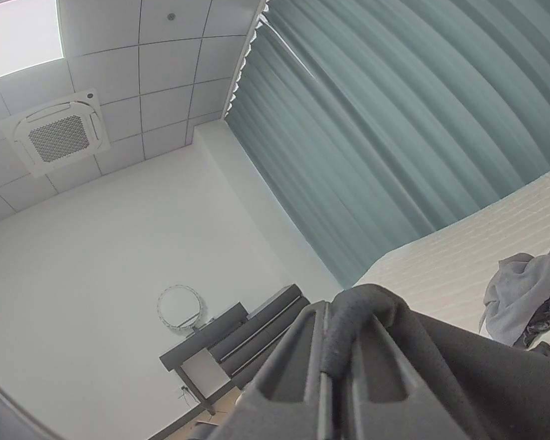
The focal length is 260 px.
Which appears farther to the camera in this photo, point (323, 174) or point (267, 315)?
point (267, 315)

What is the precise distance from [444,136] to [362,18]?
1040mm

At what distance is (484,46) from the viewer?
917mm

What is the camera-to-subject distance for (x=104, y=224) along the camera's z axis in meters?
2.987

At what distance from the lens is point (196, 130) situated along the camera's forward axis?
11.076 feet

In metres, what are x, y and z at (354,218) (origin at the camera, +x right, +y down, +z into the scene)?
(0.770, -0.003, 2.454)

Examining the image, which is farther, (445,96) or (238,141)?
(238,141)

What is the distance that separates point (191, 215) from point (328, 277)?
6.174ft

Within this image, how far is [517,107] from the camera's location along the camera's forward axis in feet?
3.099

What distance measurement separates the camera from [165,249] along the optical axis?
3.118m

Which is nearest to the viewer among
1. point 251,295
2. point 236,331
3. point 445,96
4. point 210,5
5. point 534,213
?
point 534,213

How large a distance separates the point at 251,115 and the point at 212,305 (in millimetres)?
2290

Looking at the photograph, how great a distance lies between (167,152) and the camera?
3.513 metres

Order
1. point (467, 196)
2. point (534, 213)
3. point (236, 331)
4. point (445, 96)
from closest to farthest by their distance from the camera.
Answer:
point (534, 213)
point (445, 96)
point (467, 196)
point (236, 331)

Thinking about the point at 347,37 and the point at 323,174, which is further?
the point at 323,174

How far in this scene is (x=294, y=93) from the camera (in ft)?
7.457

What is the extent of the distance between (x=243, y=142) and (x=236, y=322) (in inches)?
86.73

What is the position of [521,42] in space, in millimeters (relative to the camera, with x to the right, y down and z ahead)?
(1282, -896, 749)

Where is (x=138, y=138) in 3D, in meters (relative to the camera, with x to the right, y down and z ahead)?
(-1.681, -0.902, 2.916)

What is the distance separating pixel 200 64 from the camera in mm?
2384

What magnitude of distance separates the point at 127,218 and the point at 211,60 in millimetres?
2107

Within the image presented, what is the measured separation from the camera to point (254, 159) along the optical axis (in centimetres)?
337.9

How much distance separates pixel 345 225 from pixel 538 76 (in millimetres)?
2114
